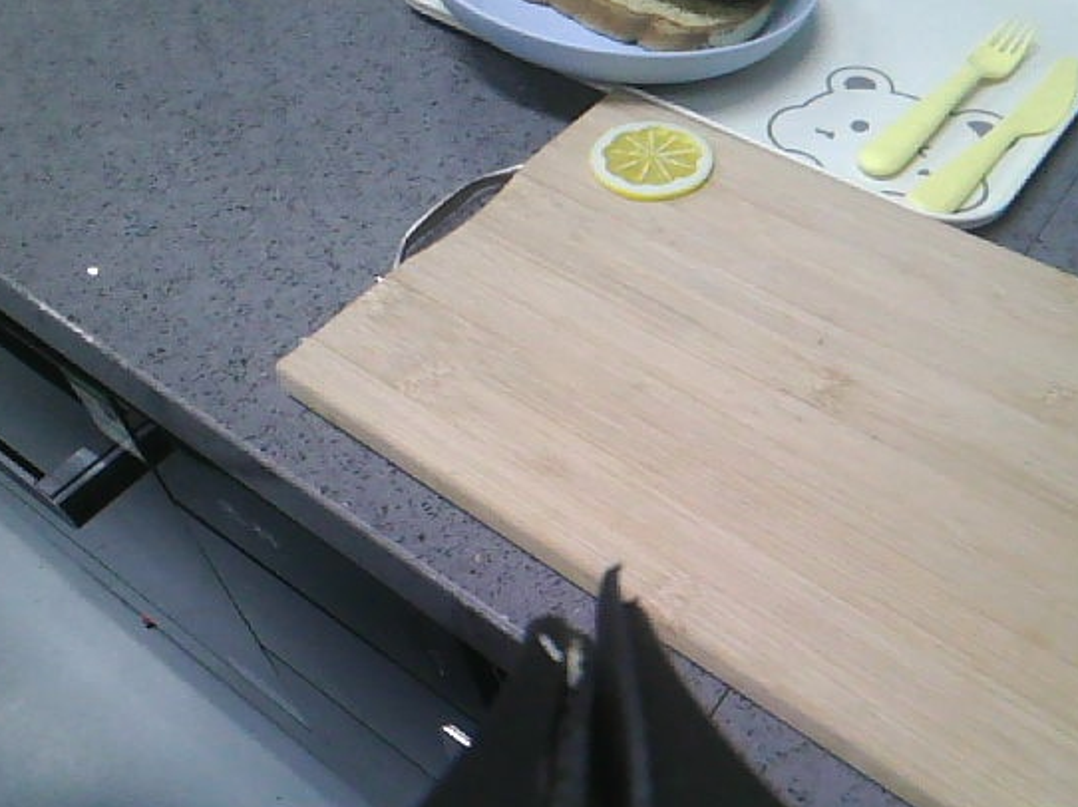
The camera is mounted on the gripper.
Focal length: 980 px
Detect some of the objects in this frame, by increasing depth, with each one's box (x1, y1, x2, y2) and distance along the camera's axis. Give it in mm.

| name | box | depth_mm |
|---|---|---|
| lemon slice | [589, 121, 714, 201] | 462 |
| yellow fork | [857, 20, 1034, 177] | 536 |

